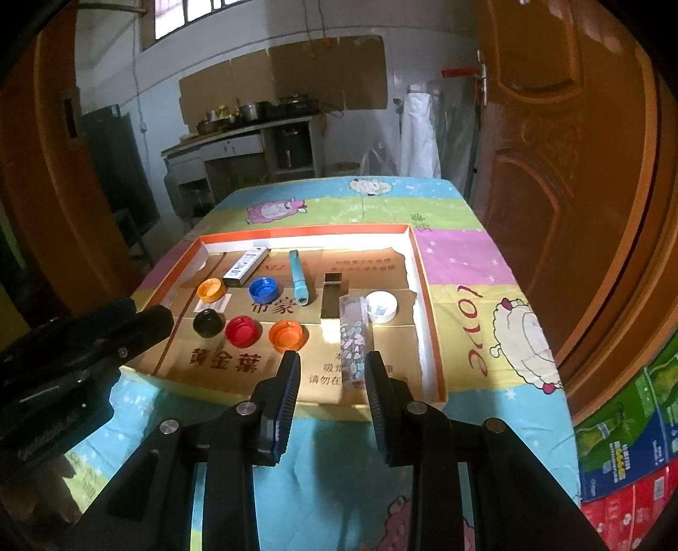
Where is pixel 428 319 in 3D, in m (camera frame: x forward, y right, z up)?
(0.209, 0.079, -0.025)

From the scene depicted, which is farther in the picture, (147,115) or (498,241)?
(147,115)

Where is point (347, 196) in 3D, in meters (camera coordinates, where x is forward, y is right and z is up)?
(0.472, 0.025, 0.177)

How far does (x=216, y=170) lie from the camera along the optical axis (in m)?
1.69

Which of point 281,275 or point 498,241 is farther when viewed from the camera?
point 498,241

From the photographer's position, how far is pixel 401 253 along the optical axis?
30.7 cm

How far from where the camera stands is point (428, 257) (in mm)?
309

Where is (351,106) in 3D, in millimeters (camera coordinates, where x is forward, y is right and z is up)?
(1662, 131, 1420)

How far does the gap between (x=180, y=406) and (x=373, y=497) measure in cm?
17.3

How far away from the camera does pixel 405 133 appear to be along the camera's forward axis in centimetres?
123.1

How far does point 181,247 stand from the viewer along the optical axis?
1.327 feet

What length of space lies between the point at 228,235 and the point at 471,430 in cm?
35.7

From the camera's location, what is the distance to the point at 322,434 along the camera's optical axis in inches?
6.53

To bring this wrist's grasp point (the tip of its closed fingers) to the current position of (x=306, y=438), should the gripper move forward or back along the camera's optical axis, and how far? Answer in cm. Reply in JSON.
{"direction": "forward", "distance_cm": 3.5}

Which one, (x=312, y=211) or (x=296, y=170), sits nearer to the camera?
(x=312, y=211)

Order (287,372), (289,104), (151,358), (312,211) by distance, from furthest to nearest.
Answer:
1. (289,104)
2. (312,211)
3. (151,358)
4. (287,372)

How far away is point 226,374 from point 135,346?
123mm

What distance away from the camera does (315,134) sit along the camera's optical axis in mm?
1493

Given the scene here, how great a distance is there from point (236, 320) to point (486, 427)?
22.3 cm

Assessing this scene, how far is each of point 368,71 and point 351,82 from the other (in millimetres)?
162

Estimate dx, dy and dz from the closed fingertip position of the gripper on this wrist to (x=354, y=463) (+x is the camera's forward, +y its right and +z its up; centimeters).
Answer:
(1.8, 1.3, -7.9)

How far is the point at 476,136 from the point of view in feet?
2.90

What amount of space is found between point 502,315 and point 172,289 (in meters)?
0.38

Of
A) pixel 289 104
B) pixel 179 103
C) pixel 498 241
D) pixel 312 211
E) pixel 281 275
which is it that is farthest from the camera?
pixel 179 103

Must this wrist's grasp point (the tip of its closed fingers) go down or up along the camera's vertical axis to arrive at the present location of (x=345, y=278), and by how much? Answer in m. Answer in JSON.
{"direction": "up", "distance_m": 0.050}

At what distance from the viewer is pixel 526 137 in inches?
18.98

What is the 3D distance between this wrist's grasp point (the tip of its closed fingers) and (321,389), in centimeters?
7.6
